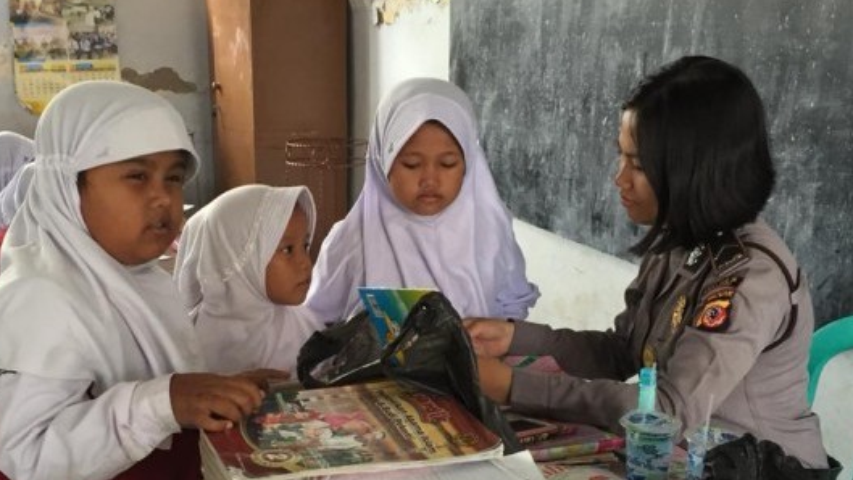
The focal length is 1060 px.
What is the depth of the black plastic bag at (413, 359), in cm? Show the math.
Edges: (296, 374), (520, 447)
Physical span ≈ 28.3 cm
Apparent span = √((520 - 296)² + (447 - 374)²) = 236 px
Distance = focal length · physical span / apparent span = 1060 · 28.3 / 236 = 127.1 cm
